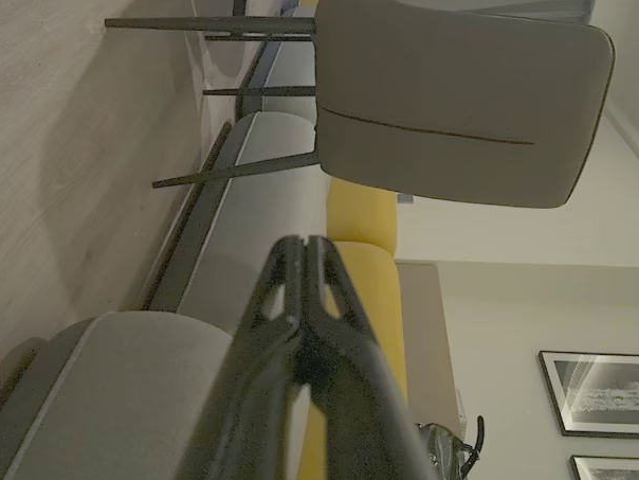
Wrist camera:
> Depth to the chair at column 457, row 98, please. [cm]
95.1 centimetres
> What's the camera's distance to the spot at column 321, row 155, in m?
1.167 metres
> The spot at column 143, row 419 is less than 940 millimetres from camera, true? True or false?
True
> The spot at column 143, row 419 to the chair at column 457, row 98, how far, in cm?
74.3 centimetres
